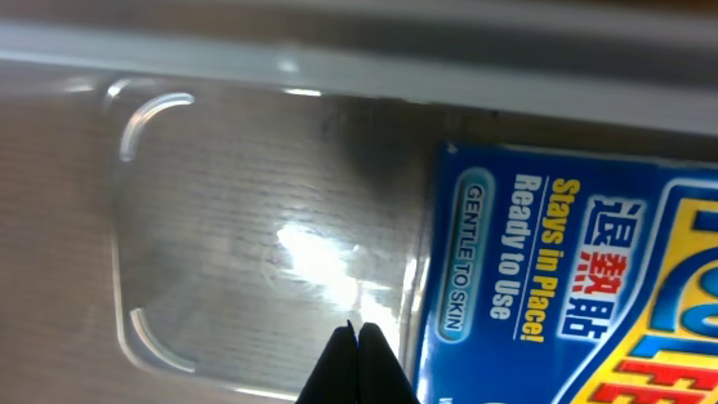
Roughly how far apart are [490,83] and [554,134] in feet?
0.08

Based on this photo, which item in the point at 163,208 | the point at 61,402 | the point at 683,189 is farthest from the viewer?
the point at 61,402

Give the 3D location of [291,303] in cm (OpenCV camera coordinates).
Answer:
(-2.3, 3.5, 14.2)

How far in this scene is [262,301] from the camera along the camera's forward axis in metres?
0.14

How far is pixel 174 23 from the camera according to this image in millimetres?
120

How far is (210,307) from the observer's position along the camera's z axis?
145 mm

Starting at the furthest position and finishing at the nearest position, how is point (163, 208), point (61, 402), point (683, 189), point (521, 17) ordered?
point (61, 402), point (163, 208), point (521, 17), point (683, 189)

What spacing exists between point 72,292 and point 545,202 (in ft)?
0.52

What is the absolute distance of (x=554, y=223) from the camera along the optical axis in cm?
9.4

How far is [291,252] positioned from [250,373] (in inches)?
2.05

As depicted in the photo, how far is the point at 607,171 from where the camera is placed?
9.1 cm

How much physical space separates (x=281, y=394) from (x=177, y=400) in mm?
42

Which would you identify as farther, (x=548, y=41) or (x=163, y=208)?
(x=163, y=208)

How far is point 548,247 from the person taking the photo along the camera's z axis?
0.314 feet

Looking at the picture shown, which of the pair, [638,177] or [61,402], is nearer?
[638,177]

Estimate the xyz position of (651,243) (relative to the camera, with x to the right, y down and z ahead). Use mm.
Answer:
(66, 9, 93)

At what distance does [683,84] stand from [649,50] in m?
0.01

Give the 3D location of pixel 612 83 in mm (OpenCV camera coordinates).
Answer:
(70, -33, 115)

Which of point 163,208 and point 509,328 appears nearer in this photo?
point 509,328

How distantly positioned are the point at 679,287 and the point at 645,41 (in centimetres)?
6.4

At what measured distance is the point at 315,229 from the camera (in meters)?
0.13

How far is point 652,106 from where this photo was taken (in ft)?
0.38

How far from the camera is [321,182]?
0.13m
